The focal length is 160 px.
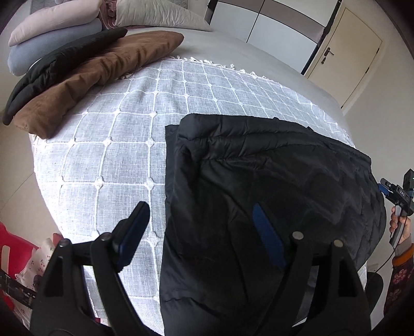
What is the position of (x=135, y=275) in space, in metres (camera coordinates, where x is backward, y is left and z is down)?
(-0.130, 0.070, 0.117)

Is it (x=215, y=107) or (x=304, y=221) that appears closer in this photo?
(x=304, y=221)

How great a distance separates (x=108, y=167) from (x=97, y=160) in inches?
0.86

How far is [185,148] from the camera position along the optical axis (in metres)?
0.218

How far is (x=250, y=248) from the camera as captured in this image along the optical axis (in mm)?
160

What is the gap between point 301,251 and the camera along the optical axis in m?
0.060

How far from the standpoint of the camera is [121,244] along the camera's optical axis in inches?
2.59

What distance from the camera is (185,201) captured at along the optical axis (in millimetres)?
177

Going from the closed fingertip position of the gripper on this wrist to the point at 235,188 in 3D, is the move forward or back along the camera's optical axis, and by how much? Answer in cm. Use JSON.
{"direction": "forward", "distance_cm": 8.0}

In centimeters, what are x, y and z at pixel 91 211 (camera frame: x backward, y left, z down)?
(-15.0, 13.0, 5.4)

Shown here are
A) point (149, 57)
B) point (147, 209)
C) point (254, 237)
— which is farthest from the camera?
point (149, 57)

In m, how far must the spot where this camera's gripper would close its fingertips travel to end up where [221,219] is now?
0.061

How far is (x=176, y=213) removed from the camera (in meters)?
0.167

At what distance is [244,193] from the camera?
0.207 meters

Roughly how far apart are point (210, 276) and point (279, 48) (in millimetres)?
2375

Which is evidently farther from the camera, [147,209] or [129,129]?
[129,129]

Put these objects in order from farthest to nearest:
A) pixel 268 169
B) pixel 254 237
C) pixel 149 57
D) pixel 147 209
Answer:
pixel 149 57, pixel 268 169, pixel 254 237, pixel 147 209

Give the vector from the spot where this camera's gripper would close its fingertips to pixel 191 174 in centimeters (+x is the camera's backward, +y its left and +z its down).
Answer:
(-7.2, 1.3, -2.4)

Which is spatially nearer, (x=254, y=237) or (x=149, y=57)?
(x=254, y=237)

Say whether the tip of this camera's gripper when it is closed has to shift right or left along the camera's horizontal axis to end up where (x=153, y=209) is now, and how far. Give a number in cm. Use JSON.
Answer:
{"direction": "left", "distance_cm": 5.7}

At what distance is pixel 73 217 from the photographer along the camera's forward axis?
0.138 metres

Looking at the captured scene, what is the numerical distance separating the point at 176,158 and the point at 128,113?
0.428 feet

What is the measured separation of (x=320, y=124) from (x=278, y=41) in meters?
1.839

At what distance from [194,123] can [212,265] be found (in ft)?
0.584

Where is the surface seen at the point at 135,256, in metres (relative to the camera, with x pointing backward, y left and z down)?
(-0.142, 0.072, 0.098)

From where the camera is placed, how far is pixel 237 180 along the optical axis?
21.8 cm

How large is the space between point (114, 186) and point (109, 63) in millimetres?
286
